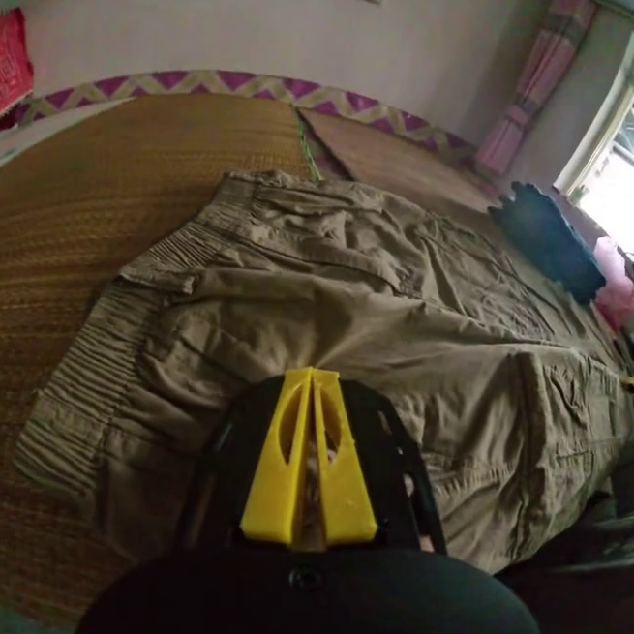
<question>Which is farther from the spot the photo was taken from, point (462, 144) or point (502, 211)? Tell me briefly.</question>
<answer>Looks like point (462, 144).</answer>
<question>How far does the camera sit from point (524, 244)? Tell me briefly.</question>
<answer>Depth: 0.793 meters.</answer>
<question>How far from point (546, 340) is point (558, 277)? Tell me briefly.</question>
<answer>Approximately 0.497 meters.</answer>
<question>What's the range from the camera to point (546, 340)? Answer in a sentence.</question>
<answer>The camera is 0.433 meters from point (546, 340).</answer>
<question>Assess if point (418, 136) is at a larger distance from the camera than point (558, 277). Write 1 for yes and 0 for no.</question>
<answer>1</answer>
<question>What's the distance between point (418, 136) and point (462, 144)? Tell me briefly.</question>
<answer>About 0.459 meters.</answer>
